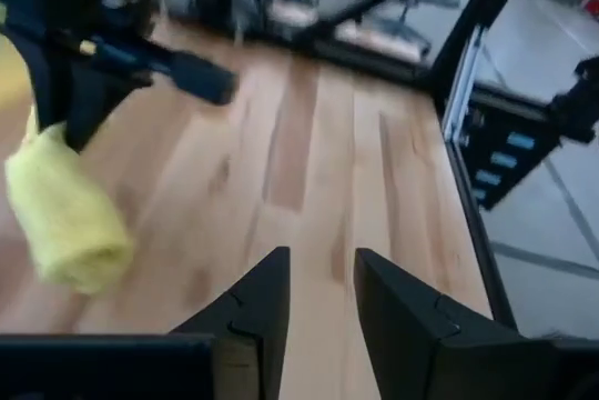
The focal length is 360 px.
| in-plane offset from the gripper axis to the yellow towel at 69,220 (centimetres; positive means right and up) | [-13.7, -2.2] |
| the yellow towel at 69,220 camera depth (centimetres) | 19.9 |
